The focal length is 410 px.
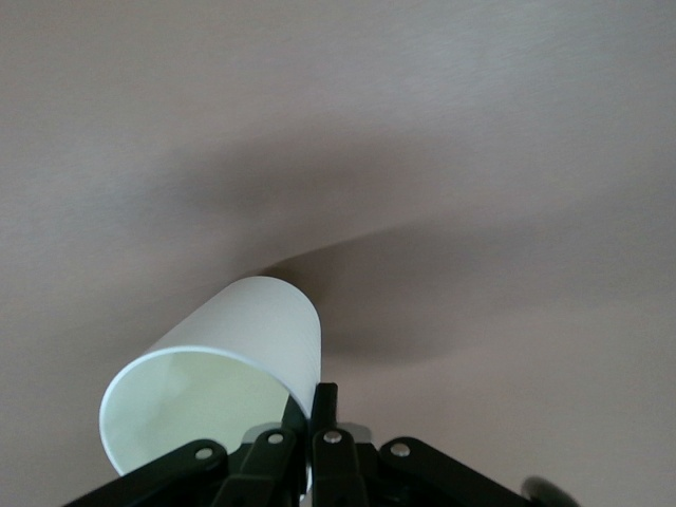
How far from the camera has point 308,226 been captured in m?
0.208

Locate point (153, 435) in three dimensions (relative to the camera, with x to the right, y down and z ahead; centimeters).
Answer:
(-7.2, 6.9, 15.6)

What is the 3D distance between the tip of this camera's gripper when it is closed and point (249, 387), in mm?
47

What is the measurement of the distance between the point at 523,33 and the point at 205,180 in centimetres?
16.0

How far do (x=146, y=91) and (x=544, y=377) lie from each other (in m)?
0.253

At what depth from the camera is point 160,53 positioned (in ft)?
0.620

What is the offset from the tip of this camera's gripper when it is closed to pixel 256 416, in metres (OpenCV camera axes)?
(-0.027, 0.013, 0.020)

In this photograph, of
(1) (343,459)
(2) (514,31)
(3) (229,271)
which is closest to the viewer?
(1) (343,459)

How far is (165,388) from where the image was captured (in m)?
0.167

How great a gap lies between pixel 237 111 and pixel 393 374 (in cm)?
16.1

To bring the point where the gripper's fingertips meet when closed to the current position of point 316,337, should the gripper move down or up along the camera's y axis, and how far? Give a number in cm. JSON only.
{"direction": "up", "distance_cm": 2.2}

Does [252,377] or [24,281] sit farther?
[24,281]

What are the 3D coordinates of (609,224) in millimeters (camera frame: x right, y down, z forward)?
(129, -15, 194)

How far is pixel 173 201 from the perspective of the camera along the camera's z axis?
210mm

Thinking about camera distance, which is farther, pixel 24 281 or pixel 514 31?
pixel 24 281

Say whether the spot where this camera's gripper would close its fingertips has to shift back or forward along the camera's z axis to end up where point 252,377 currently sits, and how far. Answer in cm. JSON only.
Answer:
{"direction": "forward", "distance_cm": 3.9}

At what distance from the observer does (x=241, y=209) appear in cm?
20.9

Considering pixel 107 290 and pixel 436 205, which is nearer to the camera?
pixel 436 205

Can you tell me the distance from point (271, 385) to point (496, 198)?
0.464 ft

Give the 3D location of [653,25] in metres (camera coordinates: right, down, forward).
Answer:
(0.130, -0.095, 0.169)

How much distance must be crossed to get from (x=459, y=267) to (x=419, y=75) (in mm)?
94

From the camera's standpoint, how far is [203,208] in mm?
210

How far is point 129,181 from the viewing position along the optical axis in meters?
0.209

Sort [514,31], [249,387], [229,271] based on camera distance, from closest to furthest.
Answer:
1. [514,31]
2. [249,387]
3. [229,271]

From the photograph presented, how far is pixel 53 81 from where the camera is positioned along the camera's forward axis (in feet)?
0.647

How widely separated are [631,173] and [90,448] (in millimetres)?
351

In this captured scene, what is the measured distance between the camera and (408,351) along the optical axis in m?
0.225
